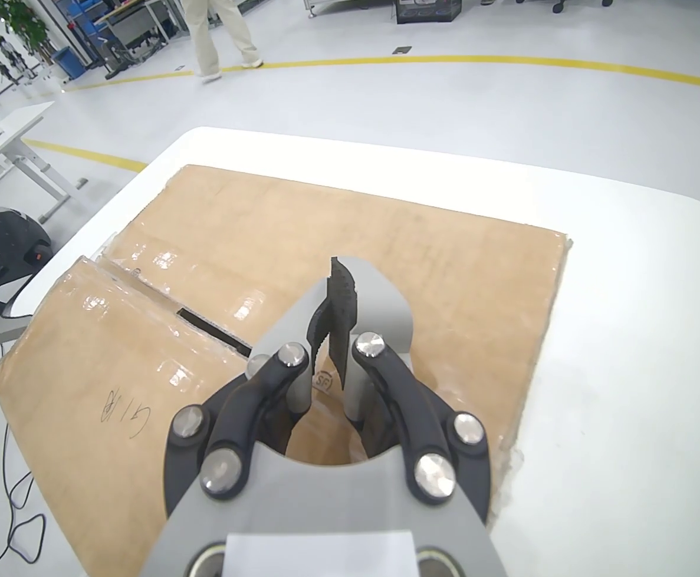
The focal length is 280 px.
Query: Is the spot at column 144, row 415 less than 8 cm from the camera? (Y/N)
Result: N
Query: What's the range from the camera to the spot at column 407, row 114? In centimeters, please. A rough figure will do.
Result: The spot at column 407, row 114 appears at a camera distance of 148 cm.
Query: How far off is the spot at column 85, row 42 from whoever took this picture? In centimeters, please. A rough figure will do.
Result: From the lens, the spot at column 85, row 42 is about 334 cm away.
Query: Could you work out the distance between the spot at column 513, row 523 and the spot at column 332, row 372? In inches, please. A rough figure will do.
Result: The distance of the spot at column 513, row 523 from the spot at column 332, row 372 is about 8 in.
